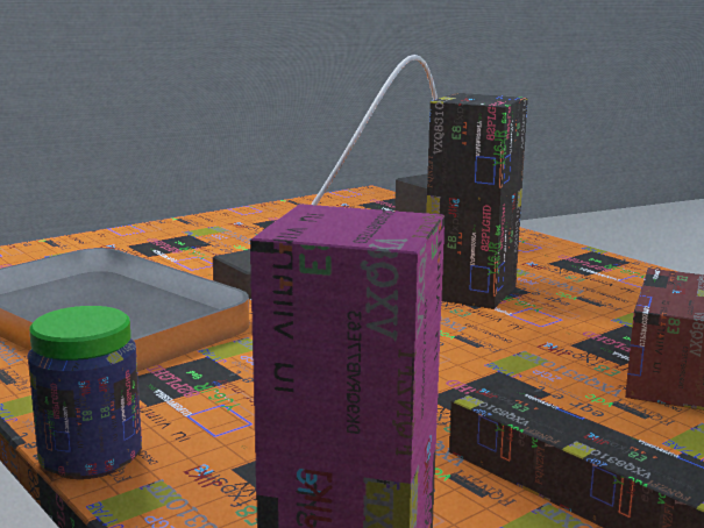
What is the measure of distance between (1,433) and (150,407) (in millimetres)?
104

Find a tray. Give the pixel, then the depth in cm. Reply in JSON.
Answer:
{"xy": [108, 286], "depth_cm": 96.0}

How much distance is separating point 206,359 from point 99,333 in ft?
0.702

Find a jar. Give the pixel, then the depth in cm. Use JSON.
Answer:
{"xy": [84, 391], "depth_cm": 58.2}

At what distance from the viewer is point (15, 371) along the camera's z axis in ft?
2.513

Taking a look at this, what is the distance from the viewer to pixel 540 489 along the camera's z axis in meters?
0.582

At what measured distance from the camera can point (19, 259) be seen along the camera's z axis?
1056 millimetres

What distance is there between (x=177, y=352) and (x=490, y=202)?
0.322m

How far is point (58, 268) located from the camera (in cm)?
97.9

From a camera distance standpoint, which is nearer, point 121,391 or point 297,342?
point 297,342

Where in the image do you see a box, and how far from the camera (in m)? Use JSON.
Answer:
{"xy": [677, 340], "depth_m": 0.693}

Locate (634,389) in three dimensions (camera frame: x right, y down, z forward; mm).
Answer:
(219, 97, 717)

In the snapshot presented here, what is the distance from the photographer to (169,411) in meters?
0.699

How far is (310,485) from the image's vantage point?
15.59 inches

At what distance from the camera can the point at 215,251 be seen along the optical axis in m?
1.092

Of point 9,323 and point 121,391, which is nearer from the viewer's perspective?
point 121,391

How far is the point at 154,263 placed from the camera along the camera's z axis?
0.953 metres

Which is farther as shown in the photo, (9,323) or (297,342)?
(9,323)

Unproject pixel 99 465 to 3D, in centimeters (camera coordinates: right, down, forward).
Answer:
(-16.0, 12.8, 59.9)

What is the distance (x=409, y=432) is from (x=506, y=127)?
0.539 m
